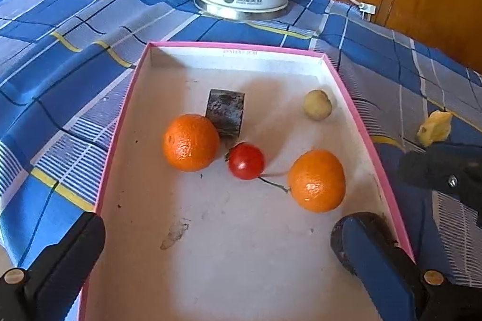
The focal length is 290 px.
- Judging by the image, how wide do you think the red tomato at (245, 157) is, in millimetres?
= 25
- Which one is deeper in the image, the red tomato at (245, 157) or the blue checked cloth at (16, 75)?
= blue checked cloth
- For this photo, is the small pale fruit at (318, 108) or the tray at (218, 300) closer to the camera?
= tray
